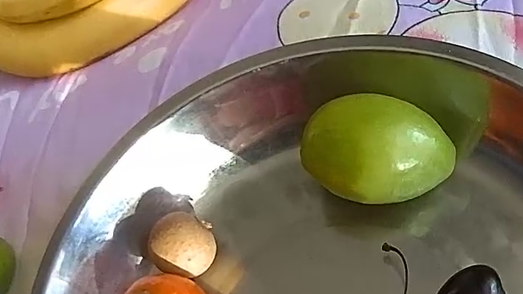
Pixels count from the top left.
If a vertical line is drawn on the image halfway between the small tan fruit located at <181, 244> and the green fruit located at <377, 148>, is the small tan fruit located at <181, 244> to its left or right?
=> Left
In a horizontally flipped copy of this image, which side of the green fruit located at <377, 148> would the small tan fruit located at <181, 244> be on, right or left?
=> Right
